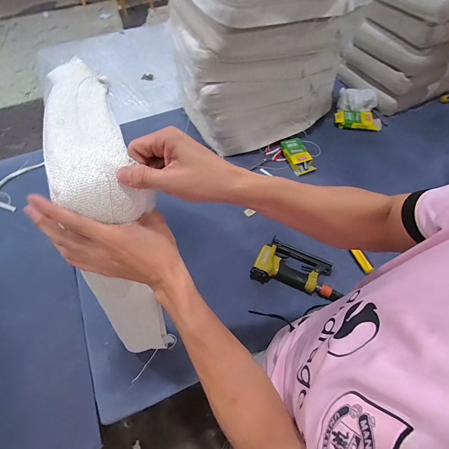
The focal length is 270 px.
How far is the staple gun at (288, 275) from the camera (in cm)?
73.0
